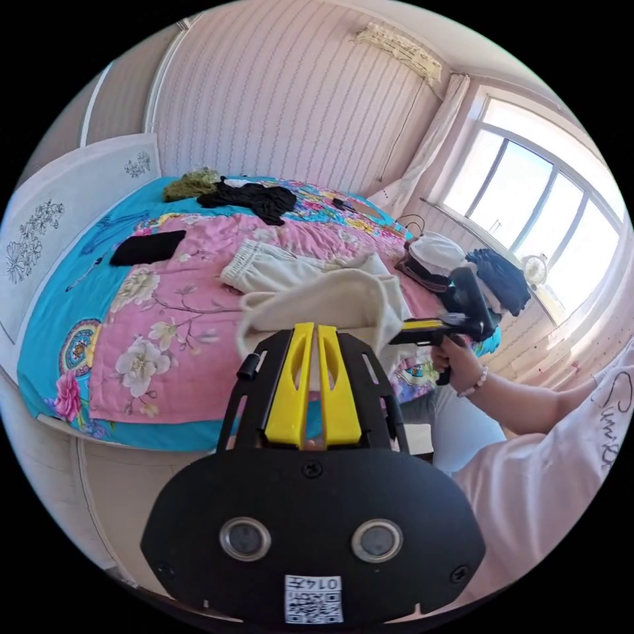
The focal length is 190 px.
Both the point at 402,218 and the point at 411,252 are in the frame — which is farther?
the point at 402,218

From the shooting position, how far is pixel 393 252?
969 mm

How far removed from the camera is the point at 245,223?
0.711 metres

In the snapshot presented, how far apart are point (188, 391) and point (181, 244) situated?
1.768 ft

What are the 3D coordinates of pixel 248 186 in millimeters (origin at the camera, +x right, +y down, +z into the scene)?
(-522, -991, 1073)

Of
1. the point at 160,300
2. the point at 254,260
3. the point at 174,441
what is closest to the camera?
the point at 174,441

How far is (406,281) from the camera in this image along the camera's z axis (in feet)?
2.644

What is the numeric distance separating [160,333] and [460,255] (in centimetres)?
115.2

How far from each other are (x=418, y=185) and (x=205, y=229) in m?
2.419

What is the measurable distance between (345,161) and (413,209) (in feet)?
3.374

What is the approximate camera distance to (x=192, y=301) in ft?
1.305

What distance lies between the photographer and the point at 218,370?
33.4cm

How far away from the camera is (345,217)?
3.838ft

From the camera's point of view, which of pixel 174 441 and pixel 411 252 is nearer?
pixel 174 441

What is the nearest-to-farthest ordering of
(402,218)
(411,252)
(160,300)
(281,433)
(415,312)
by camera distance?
(281,433)
(160,300)
(415,312)
(411,252)
(402,218)

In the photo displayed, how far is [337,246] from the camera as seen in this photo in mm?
811

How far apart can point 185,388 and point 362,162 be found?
8.178ft

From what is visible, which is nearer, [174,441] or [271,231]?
[174,441]

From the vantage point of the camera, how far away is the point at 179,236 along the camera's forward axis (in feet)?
1.790

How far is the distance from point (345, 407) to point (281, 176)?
88.42 inches

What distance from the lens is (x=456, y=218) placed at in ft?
5.173

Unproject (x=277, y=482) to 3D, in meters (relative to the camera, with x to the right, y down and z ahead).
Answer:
(-0.013, 0.047, 0.042)

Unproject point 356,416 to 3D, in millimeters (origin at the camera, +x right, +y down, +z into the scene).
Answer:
(14, 37, 67)
